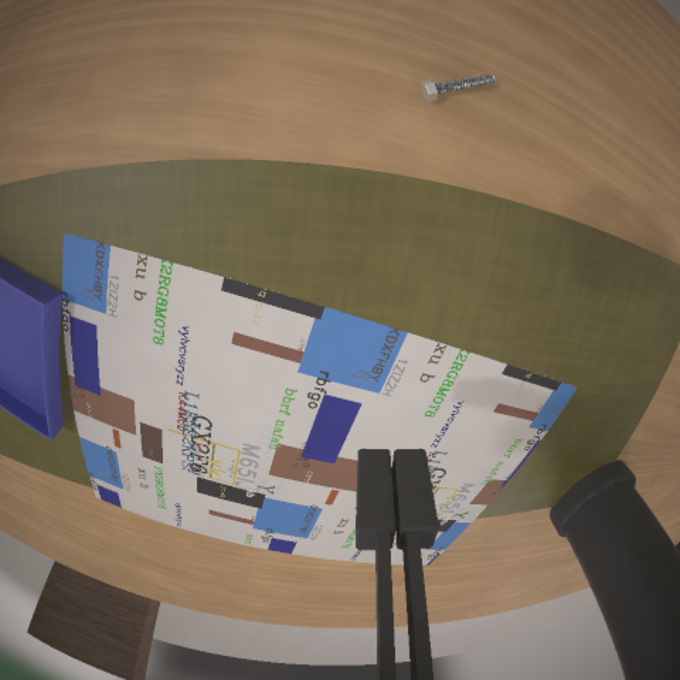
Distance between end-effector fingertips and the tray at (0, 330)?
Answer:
Approx. 23.9cm
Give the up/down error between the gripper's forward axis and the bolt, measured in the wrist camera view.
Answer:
Up 12.5cm
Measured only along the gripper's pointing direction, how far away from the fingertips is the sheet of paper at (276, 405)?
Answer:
Approx. 5.5cm
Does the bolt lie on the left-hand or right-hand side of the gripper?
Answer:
Right
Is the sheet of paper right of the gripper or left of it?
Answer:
Left
